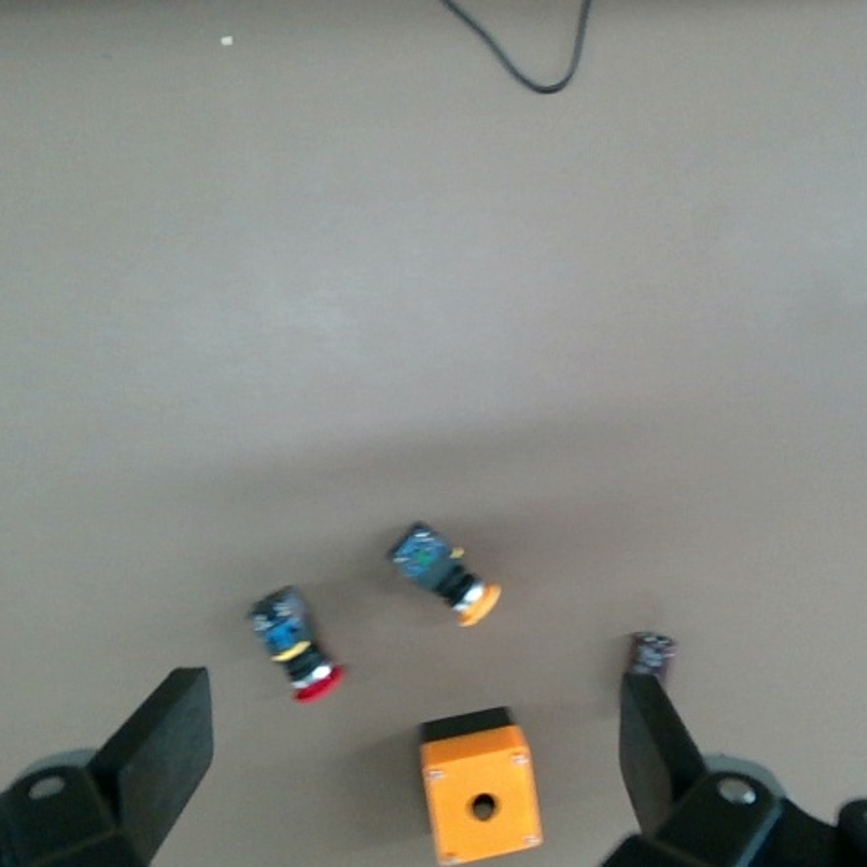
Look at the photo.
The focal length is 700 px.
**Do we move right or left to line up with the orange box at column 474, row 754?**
right

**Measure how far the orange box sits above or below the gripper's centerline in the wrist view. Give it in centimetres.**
down by 20.3cm

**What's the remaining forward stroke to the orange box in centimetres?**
30.9cm

